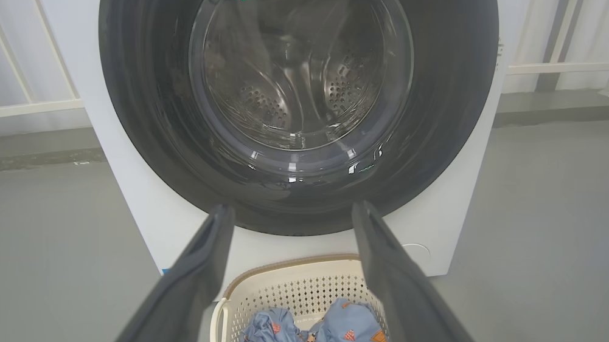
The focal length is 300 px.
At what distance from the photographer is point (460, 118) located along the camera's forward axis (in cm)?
40.4

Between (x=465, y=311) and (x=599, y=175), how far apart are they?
2.535ft

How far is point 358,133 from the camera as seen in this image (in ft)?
1.586

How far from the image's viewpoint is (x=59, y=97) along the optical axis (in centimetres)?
109.4

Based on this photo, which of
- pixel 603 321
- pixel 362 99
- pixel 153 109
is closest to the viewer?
pixel 153 109

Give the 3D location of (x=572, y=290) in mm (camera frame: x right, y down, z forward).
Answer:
(553, 247, 618)

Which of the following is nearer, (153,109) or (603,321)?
(153,109)

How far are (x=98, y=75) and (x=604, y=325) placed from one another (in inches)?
36.72

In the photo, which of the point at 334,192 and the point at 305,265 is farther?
the point at 305,265

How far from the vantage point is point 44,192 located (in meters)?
1.024

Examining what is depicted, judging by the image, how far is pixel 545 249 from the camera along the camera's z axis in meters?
0.713

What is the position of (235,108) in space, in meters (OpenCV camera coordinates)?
(-0.104, -0.094, 0.450)

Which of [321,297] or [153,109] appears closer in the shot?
[153,109]

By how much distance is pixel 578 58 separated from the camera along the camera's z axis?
1.283m

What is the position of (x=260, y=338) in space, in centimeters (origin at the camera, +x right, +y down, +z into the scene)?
(-7.1, 26.9, 49.2)

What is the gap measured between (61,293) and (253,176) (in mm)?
598

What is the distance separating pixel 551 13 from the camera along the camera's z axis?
47.28 inches

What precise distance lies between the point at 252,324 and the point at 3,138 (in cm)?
142.8

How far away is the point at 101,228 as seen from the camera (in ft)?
2.839

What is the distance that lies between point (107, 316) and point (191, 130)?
1.622 ft

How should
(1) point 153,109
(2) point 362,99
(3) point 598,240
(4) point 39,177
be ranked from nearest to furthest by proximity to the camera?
(1) point 153,109, (2) point 362,99, (3) point 598,240, (4) point 39,177

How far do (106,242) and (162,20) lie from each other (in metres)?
0.720

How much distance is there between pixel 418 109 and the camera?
416 millimetres
